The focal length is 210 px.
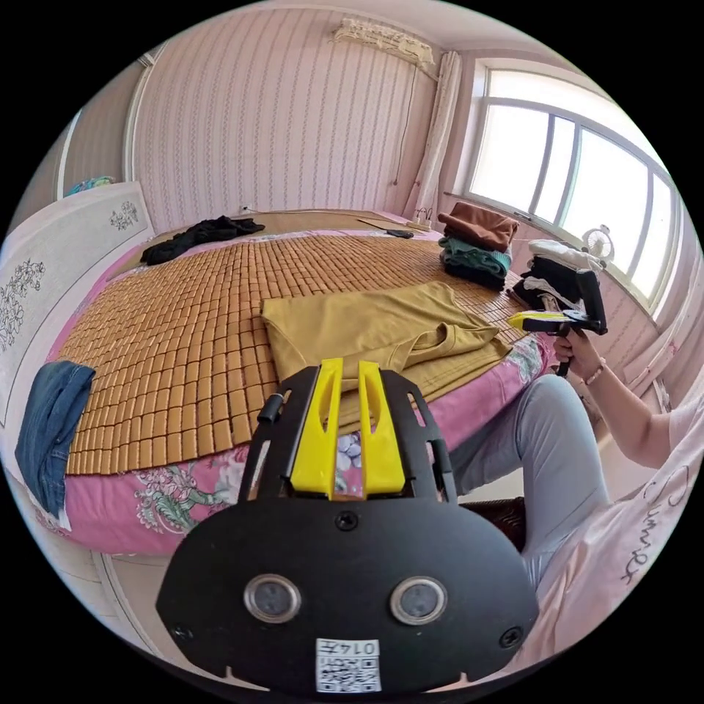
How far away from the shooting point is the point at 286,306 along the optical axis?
41.2 cm

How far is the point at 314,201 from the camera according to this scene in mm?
1768

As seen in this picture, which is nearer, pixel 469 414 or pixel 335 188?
pixel 469 414

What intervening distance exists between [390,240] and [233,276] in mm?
876

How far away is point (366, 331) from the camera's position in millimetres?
421

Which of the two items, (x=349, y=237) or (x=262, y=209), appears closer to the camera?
(x=349, y=237)

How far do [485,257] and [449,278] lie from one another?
175 mm

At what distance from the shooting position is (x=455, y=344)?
40.6cm

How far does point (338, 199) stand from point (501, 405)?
2.403m

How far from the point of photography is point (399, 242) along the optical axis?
1049mm

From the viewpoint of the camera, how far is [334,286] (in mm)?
570

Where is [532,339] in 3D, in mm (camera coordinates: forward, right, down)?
(526, 588, -65)

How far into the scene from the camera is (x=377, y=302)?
0.508 meters

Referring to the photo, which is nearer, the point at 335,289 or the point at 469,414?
the point at 469,414

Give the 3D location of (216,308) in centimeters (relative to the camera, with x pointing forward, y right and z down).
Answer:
(43.8, -34.1, -12.6)

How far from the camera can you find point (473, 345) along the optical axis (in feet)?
1.385

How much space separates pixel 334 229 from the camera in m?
1.112

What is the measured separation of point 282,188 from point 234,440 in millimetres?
2259

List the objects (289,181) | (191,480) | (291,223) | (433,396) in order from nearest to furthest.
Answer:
(191,480)
(433,396)
(291,223)
(289,181)

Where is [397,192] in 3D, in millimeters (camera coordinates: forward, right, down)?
(2001, 531, -2032)

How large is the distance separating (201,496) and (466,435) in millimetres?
424

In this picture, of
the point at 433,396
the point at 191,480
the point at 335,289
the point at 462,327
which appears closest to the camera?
the point at 191,480

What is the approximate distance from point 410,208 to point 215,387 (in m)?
2.821
